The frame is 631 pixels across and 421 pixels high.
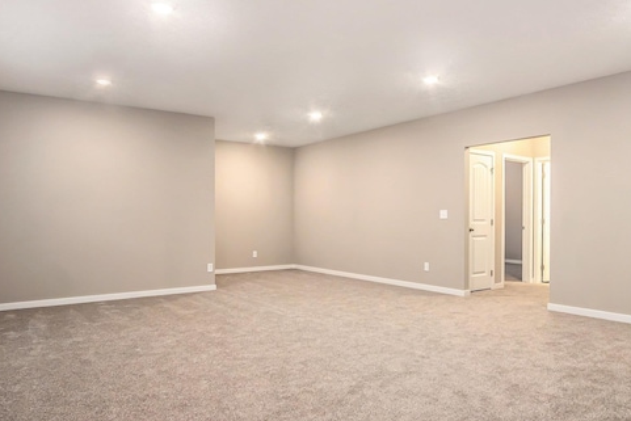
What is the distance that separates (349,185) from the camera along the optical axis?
8.74m

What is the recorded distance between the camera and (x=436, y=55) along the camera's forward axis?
4609 millimetres

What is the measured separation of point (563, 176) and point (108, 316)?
558 centimetres

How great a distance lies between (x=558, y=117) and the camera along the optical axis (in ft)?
18.4

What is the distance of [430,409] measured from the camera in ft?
8.68

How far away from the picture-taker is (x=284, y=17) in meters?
3.72

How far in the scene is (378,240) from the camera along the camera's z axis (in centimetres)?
808

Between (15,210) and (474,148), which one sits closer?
(15,210)

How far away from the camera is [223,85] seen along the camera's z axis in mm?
5570

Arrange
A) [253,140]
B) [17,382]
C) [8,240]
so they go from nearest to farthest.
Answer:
[17,382] < [8,240] < [253,140]

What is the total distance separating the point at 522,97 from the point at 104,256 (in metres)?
5.93

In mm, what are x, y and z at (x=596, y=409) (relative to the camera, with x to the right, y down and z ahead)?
(1644, 1170, 2644)

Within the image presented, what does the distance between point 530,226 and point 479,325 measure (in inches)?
154

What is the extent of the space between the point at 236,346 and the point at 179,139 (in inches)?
157

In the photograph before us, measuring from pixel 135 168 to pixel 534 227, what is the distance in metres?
6.57

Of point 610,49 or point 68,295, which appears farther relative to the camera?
point 68,295

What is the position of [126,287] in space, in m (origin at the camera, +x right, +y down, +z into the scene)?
(-2.67, 1.10, 6.42)

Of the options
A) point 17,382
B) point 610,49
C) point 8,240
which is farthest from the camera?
point 8,240

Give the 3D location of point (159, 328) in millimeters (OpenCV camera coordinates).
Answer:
(-1602, 1213, 4633)

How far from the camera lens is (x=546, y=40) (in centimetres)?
419

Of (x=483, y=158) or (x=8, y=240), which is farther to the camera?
(x=483, y=158)

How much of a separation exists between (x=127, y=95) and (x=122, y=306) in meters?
2.71

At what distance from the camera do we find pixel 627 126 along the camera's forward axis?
16.4 feet
